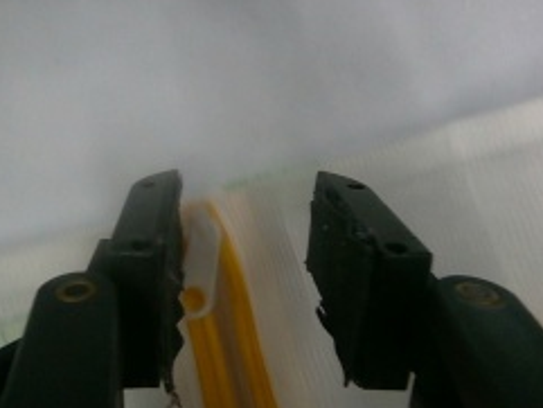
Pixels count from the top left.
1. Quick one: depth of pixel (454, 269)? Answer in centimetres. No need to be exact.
13 centimetres
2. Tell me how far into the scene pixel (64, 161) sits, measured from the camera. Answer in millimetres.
126 millimetres
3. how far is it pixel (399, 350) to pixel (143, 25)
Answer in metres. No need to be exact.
0.11 metres
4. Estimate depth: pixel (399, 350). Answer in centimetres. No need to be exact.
8 centimetres
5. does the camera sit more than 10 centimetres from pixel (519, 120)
yes
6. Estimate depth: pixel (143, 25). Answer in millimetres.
136 millimetres
